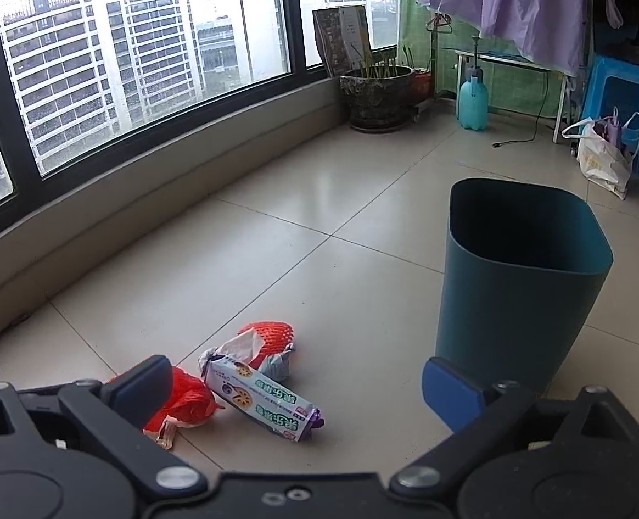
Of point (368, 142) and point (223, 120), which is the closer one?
point (223, 120)

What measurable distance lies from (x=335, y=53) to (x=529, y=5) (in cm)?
80.0

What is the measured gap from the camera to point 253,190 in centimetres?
117.3

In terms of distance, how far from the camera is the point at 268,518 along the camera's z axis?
0.047m

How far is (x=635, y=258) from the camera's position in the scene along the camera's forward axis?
792mm

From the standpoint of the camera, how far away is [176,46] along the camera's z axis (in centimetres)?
100.7

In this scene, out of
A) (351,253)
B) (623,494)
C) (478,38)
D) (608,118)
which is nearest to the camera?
(623,494)

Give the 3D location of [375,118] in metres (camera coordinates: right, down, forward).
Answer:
(0.213, -0.531, 1.460)

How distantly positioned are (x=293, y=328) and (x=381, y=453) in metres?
0.288

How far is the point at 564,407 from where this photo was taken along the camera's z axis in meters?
0.077

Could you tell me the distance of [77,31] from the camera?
75.1cm

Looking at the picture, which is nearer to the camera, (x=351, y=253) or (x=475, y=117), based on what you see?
(x=351, y=253)

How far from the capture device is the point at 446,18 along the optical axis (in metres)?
1.439

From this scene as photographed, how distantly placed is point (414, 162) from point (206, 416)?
1003mm

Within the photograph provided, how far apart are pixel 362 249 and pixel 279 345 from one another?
33.8cm

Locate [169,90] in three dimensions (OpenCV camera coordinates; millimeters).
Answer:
(-429, -488, 1044)

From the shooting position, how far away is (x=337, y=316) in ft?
2.434

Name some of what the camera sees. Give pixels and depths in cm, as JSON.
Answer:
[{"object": "blue stool", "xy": [622, 105], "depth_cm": 104.8}, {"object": "low beige sill wall", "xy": [133, 198], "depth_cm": 96.1}, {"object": "white bench", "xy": [497, 59], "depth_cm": 129.7}, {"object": "stone plant pot", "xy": [378, 102], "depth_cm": 140.7}, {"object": "teal spray bottle", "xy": [473, 103], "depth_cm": 140.5}]
